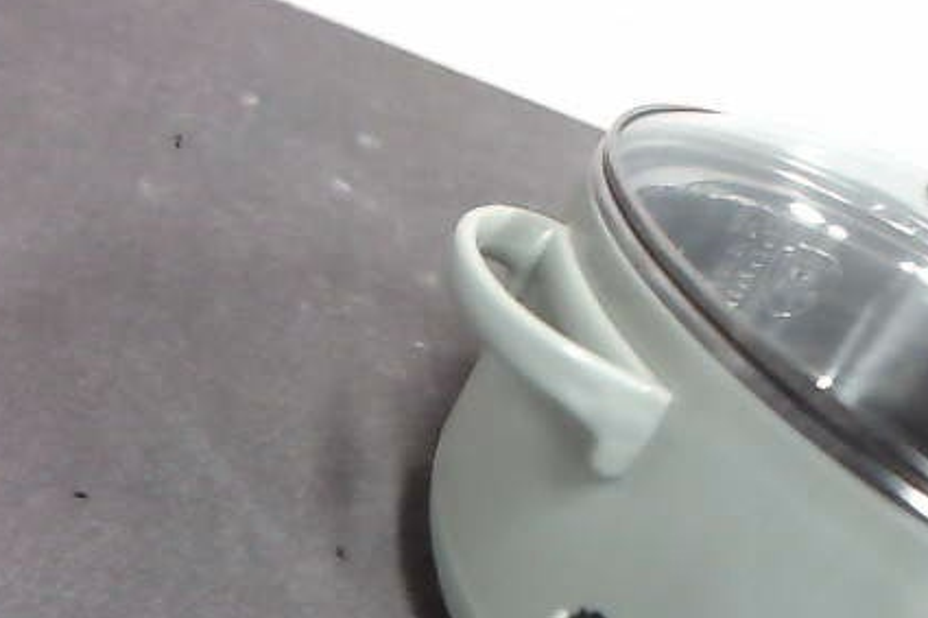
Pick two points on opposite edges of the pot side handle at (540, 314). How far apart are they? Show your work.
Real span ≈ 7.1 cm
Edges: (472, 210), (635, 458)
Span in the image = √((635 - 472)² + (458 - 210)²) = 297 px
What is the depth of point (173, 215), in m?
0.412
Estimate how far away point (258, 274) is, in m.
0.407
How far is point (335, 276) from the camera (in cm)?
43.2
